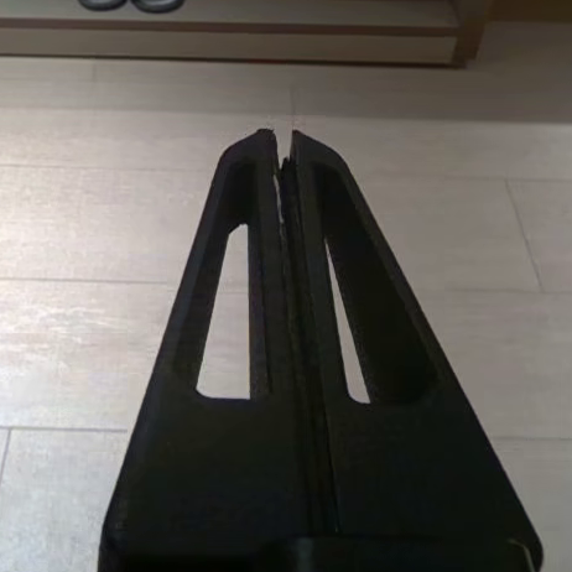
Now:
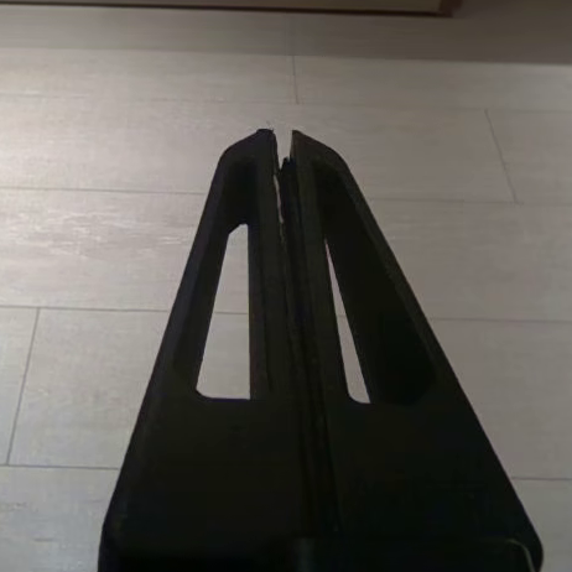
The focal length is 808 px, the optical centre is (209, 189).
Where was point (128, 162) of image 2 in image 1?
[112, 246]
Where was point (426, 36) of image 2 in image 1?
[438, 92]
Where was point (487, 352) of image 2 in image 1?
[517, 479]
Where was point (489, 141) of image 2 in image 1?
[511, 217]
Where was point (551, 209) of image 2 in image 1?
out of view
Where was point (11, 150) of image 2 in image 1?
out of view
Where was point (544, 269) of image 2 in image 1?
out of view
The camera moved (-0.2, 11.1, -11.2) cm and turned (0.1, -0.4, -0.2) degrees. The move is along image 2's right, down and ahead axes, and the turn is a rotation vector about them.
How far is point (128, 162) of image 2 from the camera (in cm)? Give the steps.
Same point in image 1: (112, 246)
Lens distortion: small
Corrected for the turn = (112, 246) rotated by (-0.1, 0.4, 0.2) degrees = (118, 247)
Disparity in y = 247 - 162 = 85 px
Pixels from centre = 247 - 189 = 58 px
Depth = (focal length × move down - pixels from centre × move ahead) / disparity = (808 × 11.1 - 58 × (-11.2)) / 85 = (8968.8 - (-649.6)) / 85 = 9618.4 / 85 = 113.2 cm
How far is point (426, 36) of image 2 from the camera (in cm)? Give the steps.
Same point in image 1: (438, 92)
Lens distortion: small
Corrected for the turn = (438, 92) rotated by (-0.1, 0.4, 0.2) degrees = (444, 94)
Disparity in y = 94 - 36 = 58 px
Pixels from centre = 94 - 189 = -95 px
Depth = (focal length × move down - pixels from centre × move ahead) / disparity = (808 × 11.1 - (-95) × (-11.2)) / 58 = (8968.8 - 1064) / 58 = 7904.8 / 58 = 136.3 cm
